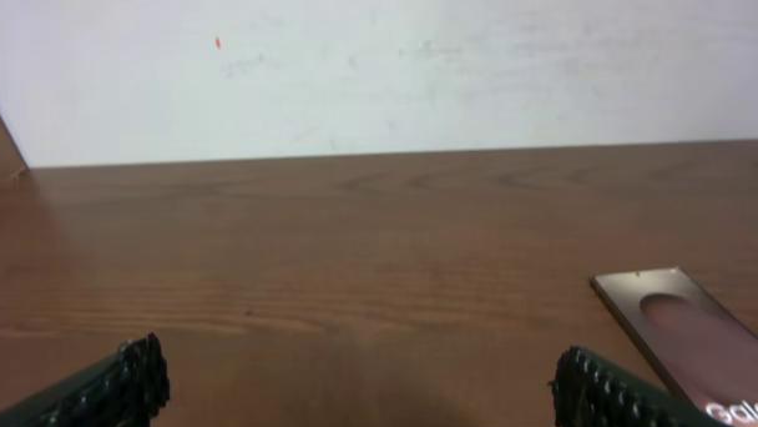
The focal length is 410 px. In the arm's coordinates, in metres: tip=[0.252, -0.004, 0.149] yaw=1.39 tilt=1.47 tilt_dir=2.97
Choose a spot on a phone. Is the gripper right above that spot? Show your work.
Phone: pixel (698, 345)
Where the gripper would land: below the image
Gap right in the image ~ 0.227 m
Gap up in the image ~ 0.129 m
Image right, in the arm's axes = (cos(yaw), sin(yaw)) = (cos(1.39), sin(1.39)) = (0.180, 0.984)
Image up, in the arm's axes = (-sin(yaw), cos(yaw)) = (-0.984, 0.180)
Move = gap right * image right + gap up * image up = 0.227 * (0.180, 0.984) + 0.129 * (-0.984, 0.180) = (-0.086, 0.247) m
New position = tip + move = (0.252, -0.004) + (-0.086, 0.247) = (0.166, 0.243) m
Length of the move = sqrt((-0.086)**2 + 0.247**2) = 0.262 m
Lined up (within 0.02 m)? 0.262 >= 0.02, so no
